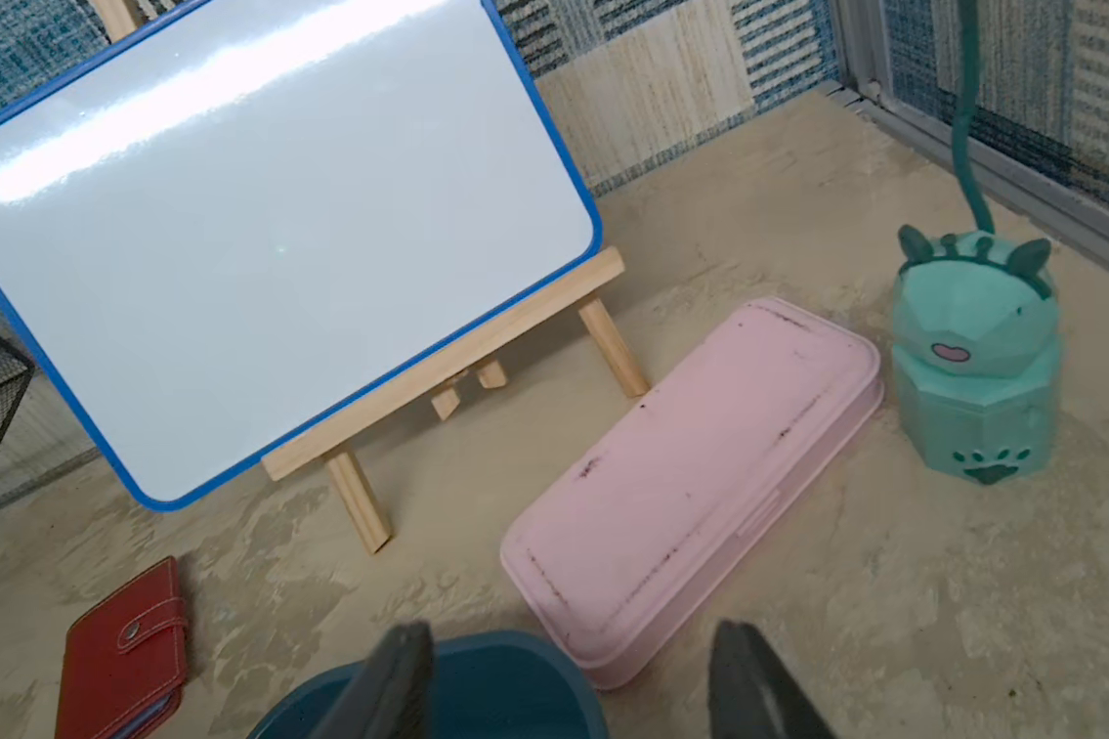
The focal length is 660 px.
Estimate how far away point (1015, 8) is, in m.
0.431
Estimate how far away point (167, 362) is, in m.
0.362
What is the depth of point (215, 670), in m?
0.389
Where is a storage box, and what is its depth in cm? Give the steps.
Location: (649, 521)
Opposite edges: (630, 411), (756, 538)
Size in the image = √((756 − 630)² + (538 − 411)²) = 179 px
Physical size ≈ 8.8 cm
Distance = focal length × physical size / size in the image = 660 × 8.8 / 179 = 32.4 cm
